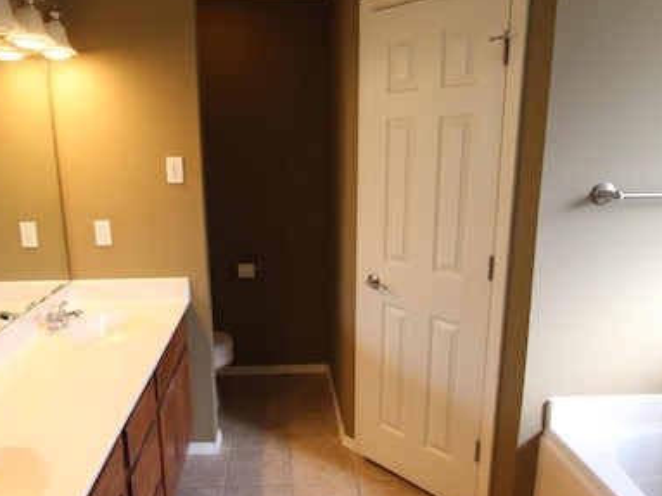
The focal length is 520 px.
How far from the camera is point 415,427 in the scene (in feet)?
7.65

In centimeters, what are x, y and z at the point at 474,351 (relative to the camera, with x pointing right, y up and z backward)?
(55, -41, -207)

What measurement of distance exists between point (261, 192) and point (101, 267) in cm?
130

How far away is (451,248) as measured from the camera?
6.83 ft

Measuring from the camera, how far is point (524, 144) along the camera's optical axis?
1855 millimetres

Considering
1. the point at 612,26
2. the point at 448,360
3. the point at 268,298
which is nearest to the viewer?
the point at 612,26

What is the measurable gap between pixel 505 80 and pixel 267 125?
178cm

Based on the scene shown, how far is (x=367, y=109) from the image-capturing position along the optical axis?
227 cm

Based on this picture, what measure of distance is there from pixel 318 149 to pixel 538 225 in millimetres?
1805

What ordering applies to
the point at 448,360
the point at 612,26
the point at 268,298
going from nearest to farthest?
the point at 612,26 < the point at 448,360 < the point at 268,298

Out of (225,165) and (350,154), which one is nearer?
(350,154)

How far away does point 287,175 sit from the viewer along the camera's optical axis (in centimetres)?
339

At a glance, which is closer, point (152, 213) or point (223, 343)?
point (152, 213)

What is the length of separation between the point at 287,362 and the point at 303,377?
0.16 m

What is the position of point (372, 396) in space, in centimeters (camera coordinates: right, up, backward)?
(19, -72, -249)

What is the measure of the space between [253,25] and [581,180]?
223 centimetres

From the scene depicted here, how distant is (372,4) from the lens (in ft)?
7.21

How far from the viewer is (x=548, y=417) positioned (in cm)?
198

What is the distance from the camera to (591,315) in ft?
6.35

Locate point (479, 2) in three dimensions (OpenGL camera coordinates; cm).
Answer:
(50, 84, -190)

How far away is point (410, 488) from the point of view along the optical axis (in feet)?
7.90

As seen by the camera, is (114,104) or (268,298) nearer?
(114,104)

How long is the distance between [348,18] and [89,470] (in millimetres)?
2096
